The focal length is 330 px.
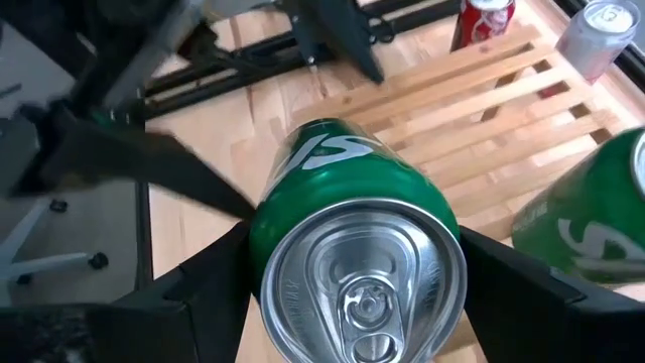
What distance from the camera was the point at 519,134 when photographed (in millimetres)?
274

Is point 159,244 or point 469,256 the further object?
point 159,244

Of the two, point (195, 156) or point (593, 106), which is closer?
point (195, 156)

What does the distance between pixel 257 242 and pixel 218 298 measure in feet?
0.058

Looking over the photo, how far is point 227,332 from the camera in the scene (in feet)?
0.263

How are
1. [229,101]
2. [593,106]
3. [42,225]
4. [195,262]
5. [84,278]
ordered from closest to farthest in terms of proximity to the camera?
[195,262] → [593,106] → [229,101] → [84,278] → [42,225]

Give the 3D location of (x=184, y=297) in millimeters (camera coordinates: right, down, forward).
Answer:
(-27, 22, 61)

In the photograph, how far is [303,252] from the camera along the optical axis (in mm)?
80

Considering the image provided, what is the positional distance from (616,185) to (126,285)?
5.156 ft

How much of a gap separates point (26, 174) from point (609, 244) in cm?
23.8

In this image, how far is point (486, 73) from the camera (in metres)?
0.300

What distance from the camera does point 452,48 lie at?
0.480 m

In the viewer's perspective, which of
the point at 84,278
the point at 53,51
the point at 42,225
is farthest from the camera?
the point at 42,225

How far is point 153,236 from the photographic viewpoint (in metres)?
0.472

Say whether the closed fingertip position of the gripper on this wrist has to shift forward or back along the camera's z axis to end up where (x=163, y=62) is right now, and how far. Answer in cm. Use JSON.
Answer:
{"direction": "forward", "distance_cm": 3.6}

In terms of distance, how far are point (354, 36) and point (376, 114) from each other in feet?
0.558

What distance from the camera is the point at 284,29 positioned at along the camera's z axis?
1.960 feet

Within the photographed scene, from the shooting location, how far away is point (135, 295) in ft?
0.202

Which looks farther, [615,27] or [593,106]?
[615,27]

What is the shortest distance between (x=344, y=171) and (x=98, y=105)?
4.51 inches

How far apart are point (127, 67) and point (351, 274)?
5.03 inches

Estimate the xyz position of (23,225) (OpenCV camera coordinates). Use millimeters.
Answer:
(-1364, 198, 1444)

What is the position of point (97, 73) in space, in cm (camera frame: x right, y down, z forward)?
(-9.6, -4.5, 13.4)

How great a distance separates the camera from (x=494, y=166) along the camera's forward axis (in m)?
0.263

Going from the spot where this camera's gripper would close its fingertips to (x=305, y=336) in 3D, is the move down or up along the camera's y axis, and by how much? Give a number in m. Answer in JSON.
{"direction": "down", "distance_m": 0.021}

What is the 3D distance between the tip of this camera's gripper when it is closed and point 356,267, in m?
0.029

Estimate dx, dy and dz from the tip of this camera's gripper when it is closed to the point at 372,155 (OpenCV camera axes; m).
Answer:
(0.002, -0.026, -0.018)
